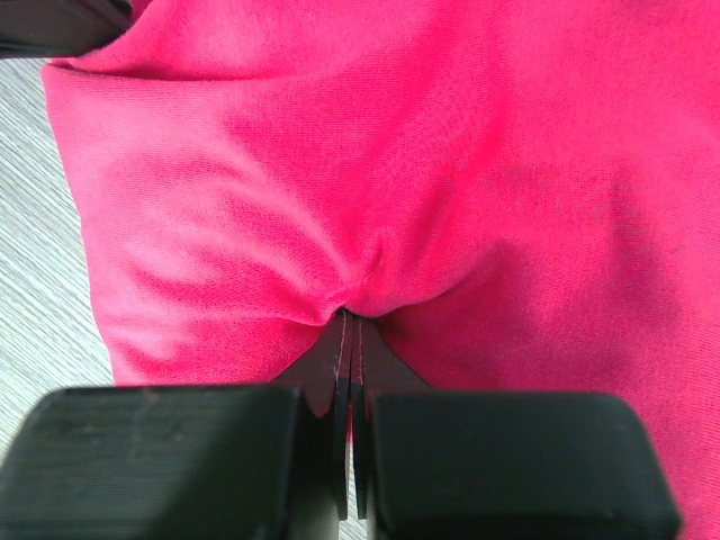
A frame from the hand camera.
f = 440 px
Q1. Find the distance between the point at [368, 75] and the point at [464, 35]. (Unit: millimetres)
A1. Around 26 mm, point to point.

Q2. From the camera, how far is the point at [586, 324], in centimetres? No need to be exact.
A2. Approximately 12 cm.

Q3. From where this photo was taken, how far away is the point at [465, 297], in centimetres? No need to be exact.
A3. Somewhere near 12 cm.

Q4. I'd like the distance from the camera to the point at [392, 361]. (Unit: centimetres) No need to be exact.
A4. Estimated at 10 cm.

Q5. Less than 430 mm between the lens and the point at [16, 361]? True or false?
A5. True.

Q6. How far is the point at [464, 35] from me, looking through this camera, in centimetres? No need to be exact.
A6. Around 11 cm.

